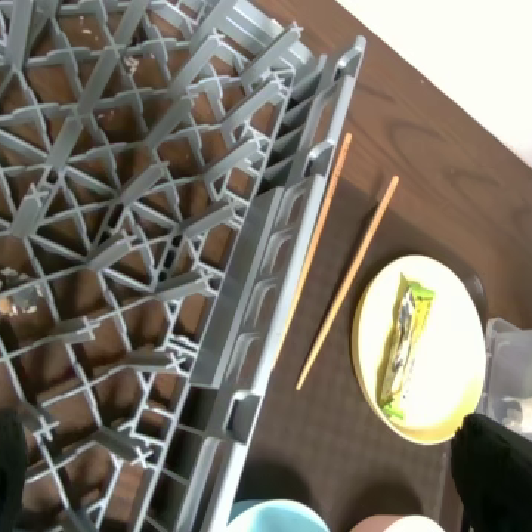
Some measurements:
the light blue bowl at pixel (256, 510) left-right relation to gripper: right
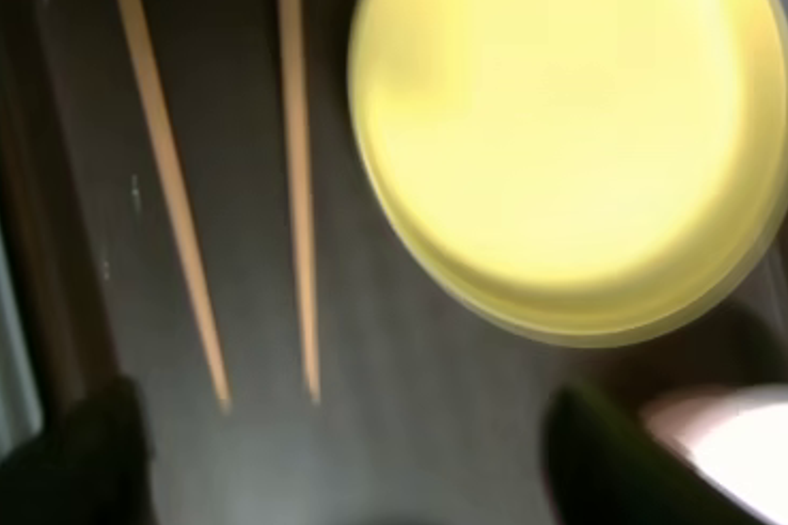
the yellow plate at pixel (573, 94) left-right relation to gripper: right
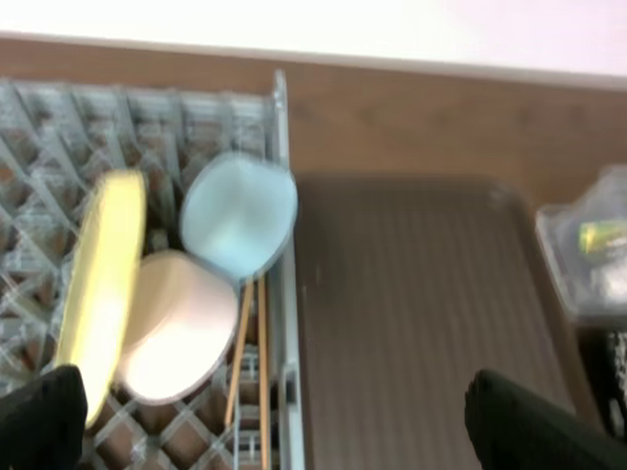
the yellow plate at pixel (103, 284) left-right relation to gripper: left
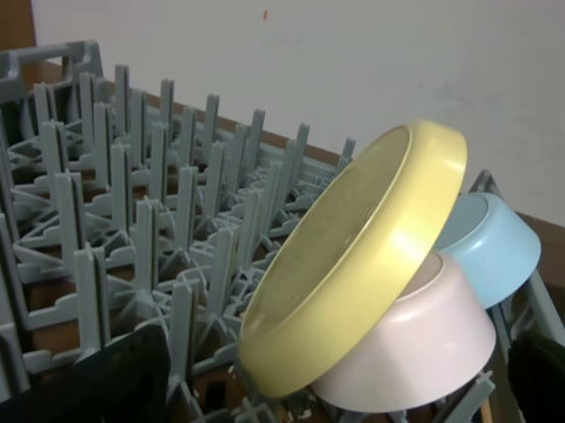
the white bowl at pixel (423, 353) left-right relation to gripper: right
